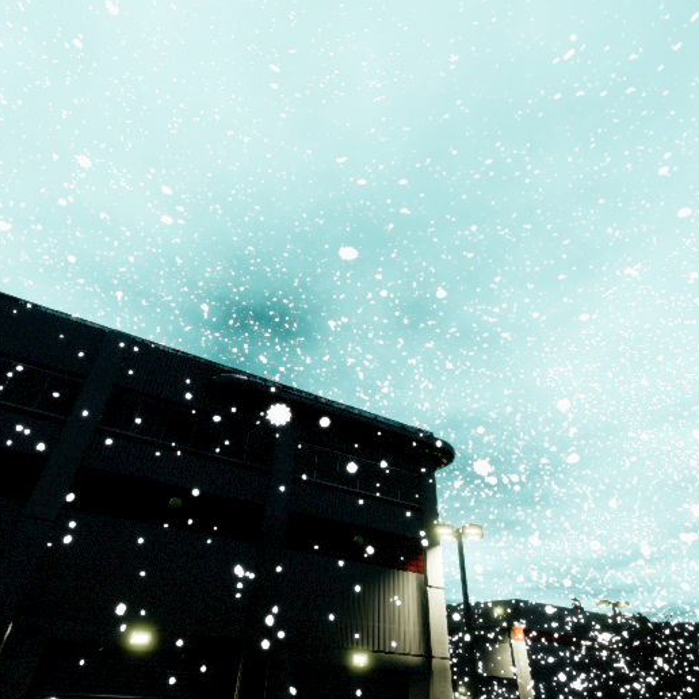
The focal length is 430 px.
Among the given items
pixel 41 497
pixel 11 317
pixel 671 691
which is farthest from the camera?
pixel 671 691

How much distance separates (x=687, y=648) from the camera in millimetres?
48685

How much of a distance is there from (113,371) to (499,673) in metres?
49.0

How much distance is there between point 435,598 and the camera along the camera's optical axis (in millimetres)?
19653

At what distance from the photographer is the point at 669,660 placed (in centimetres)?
5239

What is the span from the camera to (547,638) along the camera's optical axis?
4590cm

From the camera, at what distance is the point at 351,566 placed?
60.8ft

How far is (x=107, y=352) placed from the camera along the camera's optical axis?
1716cm

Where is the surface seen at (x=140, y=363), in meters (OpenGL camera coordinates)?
(-8.84, -0.61, -17.87)

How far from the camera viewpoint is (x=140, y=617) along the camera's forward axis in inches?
551

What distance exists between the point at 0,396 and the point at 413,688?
1900cm

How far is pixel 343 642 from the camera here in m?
16.9

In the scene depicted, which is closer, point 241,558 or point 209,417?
point 241,558

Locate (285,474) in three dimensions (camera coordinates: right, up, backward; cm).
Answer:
(-280, -538, -1869)

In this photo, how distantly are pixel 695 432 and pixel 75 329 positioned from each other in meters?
20.1

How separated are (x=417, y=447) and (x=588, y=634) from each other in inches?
1701

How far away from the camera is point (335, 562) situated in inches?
718

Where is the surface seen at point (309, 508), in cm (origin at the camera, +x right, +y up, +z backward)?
(-176, -683, -1877)

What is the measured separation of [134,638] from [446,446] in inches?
611

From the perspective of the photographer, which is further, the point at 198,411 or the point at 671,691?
the point at 671,691

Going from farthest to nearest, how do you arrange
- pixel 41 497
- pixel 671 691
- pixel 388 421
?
1. pixel 671 691
2. pixel 388 421
3. pixel 41 497

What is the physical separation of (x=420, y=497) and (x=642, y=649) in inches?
1958

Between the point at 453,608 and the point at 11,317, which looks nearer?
the point at 11,317
